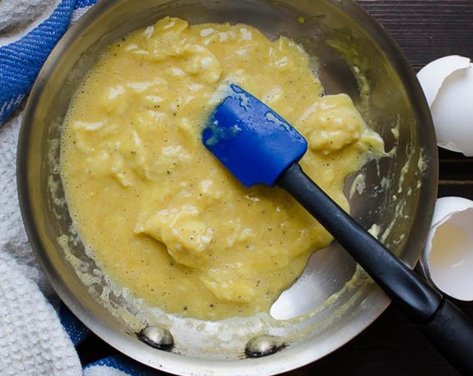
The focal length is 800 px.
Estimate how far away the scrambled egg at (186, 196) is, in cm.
48.2
